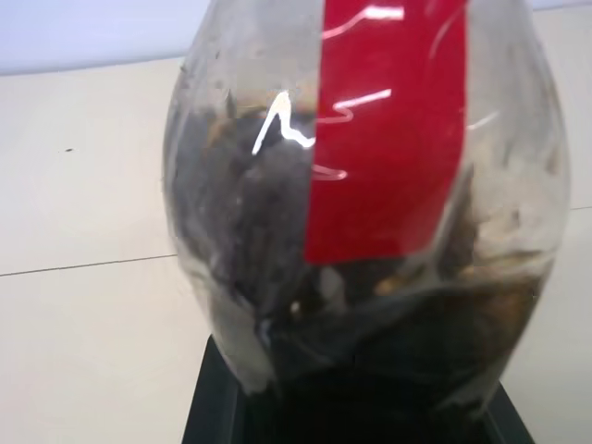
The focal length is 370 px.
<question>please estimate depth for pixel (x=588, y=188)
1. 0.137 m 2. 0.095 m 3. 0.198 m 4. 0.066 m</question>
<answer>3</answer>
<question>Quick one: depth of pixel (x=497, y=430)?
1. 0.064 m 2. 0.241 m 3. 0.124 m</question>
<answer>1</answer>
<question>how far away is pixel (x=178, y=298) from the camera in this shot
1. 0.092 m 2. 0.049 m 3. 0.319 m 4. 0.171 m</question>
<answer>4</answer>
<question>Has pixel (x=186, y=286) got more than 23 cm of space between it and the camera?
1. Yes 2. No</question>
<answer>2</answer>
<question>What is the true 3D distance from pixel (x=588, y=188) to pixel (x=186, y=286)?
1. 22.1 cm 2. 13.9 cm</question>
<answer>1</answer>
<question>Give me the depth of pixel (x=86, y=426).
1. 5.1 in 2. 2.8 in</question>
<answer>1</answer>
